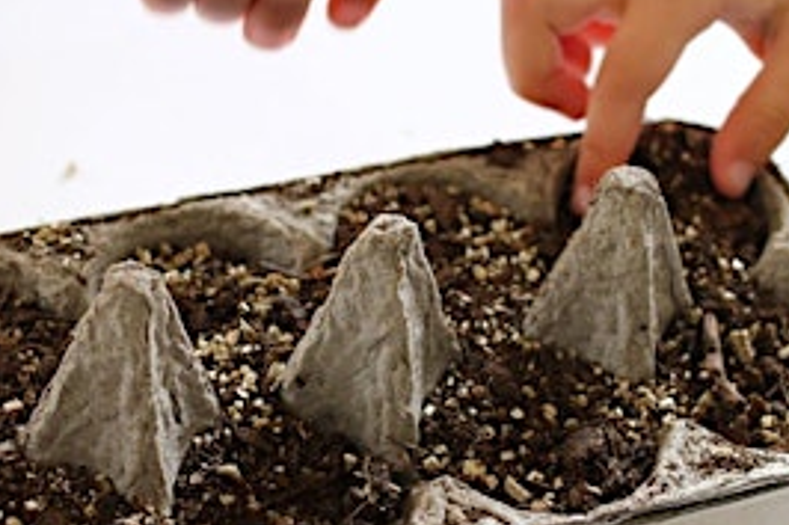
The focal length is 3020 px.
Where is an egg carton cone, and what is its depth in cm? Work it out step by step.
Location: (375, 342)
Opposite edges: (354, 437), (401, 218)
Span in pixels = sqrt((401 - 354)^2 + (437 - 218)^2) = 224 px
True span ≈ 4.0 cm
Depth = focal length * true span / span in pixels = 3020 * 4.0 / 224 = 53.9 cm
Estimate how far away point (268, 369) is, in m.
0.554
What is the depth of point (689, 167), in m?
0.603
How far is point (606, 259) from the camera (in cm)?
55.8
